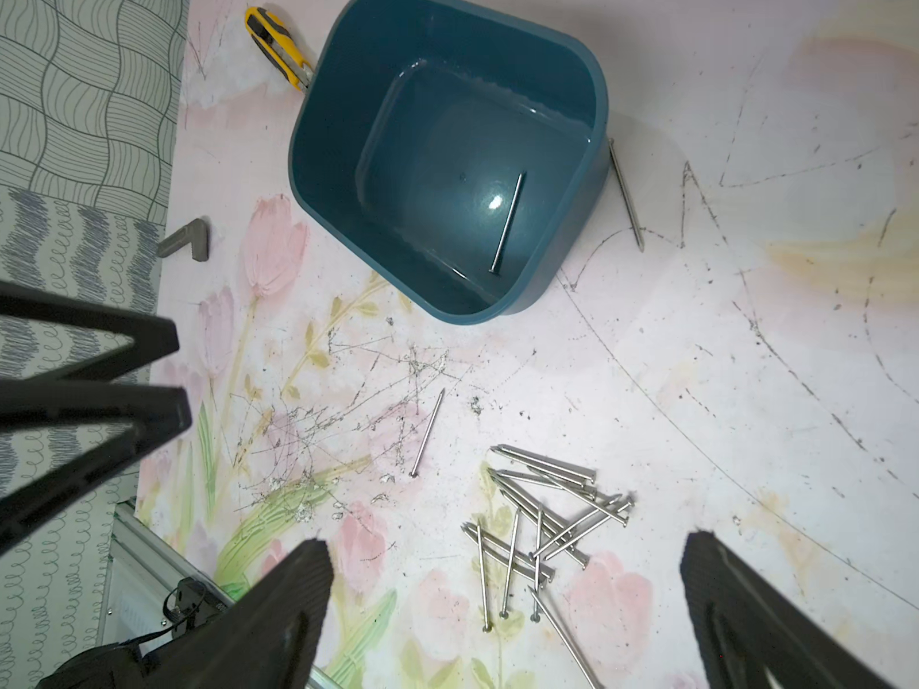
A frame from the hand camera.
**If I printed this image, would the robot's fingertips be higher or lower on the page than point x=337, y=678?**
Higher.

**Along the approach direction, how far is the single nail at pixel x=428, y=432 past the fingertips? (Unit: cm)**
About 19 cm.

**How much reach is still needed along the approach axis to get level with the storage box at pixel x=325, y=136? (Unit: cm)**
About 30 cm.

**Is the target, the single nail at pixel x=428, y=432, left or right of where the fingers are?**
Left.

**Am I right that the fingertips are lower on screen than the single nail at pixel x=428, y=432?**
Yes.

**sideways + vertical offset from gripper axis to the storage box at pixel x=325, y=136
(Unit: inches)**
6 in left, 3 in up.

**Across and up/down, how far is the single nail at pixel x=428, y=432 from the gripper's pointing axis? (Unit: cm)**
6 cm left, 12 cm down.

